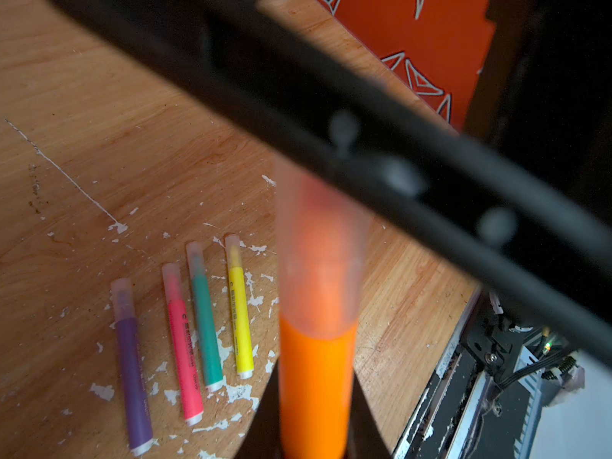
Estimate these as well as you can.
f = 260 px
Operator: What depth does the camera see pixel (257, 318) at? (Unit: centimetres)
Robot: 27.5 cm
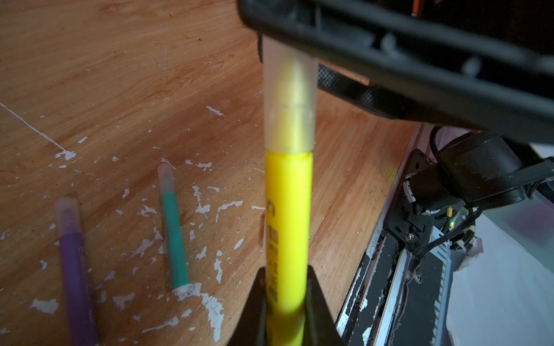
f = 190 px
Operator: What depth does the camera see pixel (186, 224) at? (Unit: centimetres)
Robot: 22.2 cm
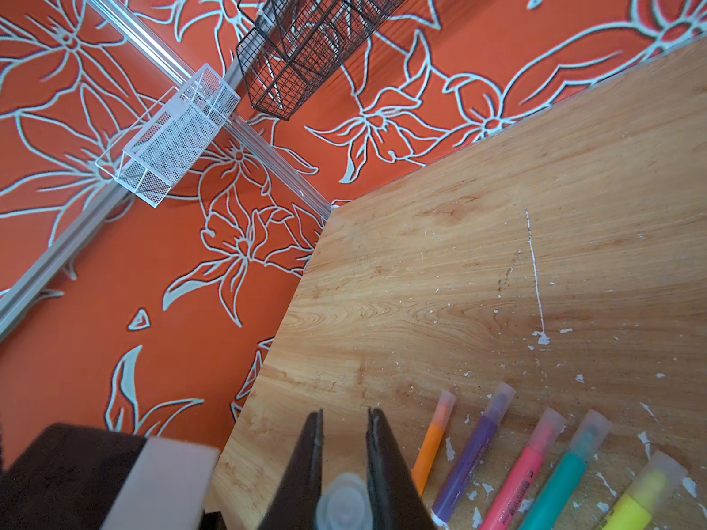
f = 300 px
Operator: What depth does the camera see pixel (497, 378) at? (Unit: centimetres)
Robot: 31.4 cm
